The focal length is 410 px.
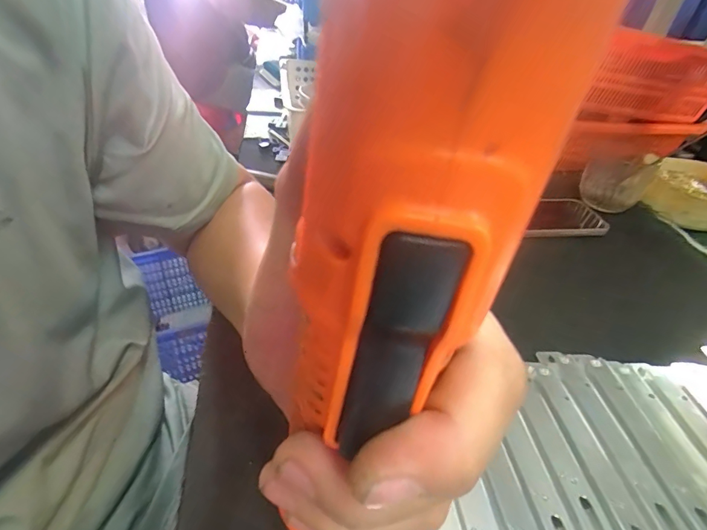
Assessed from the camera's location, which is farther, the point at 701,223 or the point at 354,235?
the point at 701,223

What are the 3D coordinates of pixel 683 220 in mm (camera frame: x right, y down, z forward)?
(471, -63, 610)

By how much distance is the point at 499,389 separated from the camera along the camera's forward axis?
98 mm

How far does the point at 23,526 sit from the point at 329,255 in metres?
0.251

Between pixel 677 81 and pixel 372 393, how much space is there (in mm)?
747

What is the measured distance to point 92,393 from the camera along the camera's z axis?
9.89 inches

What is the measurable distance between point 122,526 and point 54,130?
25.9 cm

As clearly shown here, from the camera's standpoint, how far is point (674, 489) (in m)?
0.288

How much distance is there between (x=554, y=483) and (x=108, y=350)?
0.318 meters

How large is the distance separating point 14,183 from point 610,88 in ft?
2.287

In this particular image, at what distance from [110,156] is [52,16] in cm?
7.3

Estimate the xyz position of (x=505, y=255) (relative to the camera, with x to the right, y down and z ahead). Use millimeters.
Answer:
(28, -2, 78)

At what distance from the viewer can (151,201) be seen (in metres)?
0.256

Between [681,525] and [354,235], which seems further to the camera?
[681,525]

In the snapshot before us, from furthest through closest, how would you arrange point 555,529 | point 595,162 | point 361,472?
point 595,162 → point 555,529 → point 361,472

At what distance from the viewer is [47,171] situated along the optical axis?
0.195 m

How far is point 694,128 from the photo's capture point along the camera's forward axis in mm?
680

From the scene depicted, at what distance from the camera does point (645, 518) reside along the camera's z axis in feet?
0.895

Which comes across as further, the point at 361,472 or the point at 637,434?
the point at 637,434

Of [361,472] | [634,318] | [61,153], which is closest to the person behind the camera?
[361,472]

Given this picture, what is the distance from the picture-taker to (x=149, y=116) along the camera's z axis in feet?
0.760

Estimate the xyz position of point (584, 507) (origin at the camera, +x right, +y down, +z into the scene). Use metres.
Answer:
(0.148, 0.157, 0.273)

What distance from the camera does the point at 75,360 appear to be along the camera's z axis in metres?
0.245
